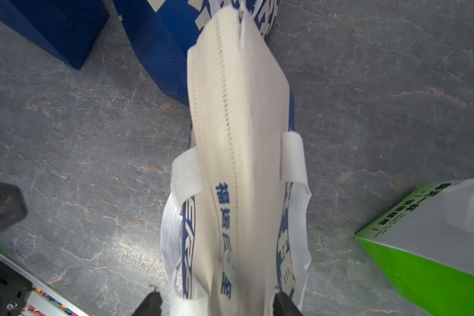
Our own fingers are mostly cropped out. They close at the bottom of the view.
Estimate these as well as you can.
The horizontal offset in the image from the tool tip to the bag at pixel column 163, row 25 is 1.8 in left.
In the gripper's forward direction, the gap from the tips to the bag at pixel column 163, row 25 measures 6.0 in.
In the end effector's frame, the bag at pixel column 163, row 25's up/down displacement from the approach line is 4.7 in up.
